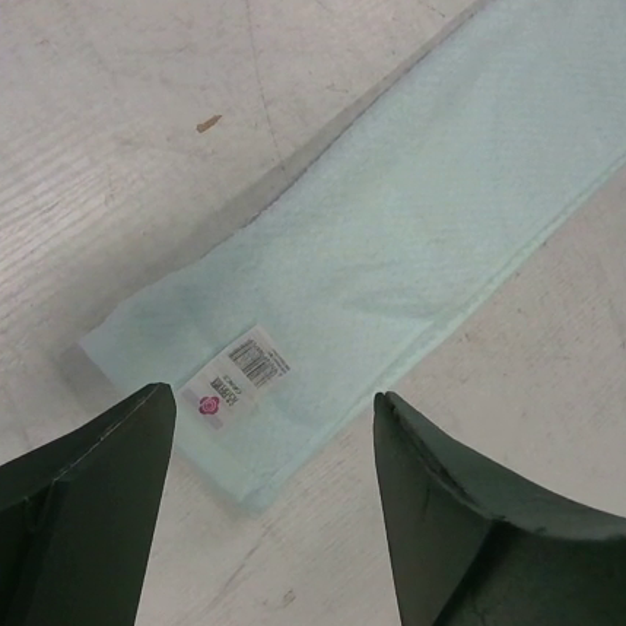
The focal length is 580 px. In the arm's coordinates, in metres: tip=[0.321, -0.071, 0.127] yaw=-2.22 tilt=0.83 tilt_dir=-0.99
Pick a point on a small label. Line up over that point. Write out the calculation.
Small label: at (229, 384)
Going straight down, the gripper lands at: (195, 346)
Gap right in the picture ~ 0.016 m
Gap up in the picture ~ -0.018 m
Picture right, in the arm's axes = (cos(yaw), sin(yaw)) = (cos(-2.22), sin(-2.22)) = (-0.605, -0.797)
Picture up, in the arm's axes = (-sin(yaw), cos(yaw)) = (0.797, -0.605)
Move = gap right * picture right + gap up * picture up = 0.016 * (-0.605, -0.797) + (-0.018) * (0.797, -0.605) = (-0.024, -0.002) m
New position = tip + move = (0.321, -0.071) + (-0.024, -0.002) = (0.297, -0.073) m
Distance to move = sqrt((-0.024)**2 + (-0.002)**2) = 0.024 m
Lined up before moving (within 0.02 m)? 0.024 >= 0.02, so no
